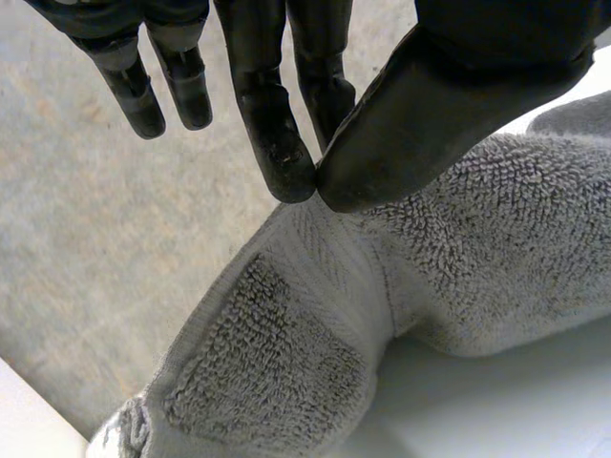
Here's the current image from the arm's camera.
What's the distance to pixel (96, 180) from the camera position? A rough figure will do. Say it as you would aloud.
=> fifty-eight centimetres
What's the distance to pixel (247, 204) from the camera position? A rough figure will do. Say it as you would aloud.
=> sixty-six centimetres
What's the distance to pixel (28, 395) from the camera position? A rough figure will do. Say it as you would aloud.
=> fifty-three centimetres
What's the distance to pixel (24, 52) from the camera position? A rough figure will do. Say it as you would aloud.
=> fifty-four centimetres
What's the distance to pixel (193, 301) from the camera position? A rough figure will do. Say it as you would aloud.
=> sixty-four centimetres
